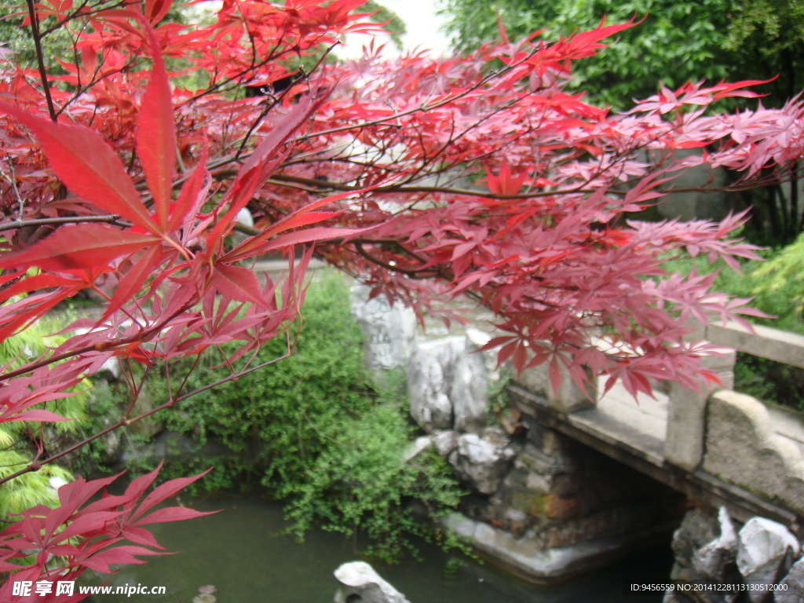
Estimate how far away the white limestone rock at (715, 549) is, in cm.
278.3
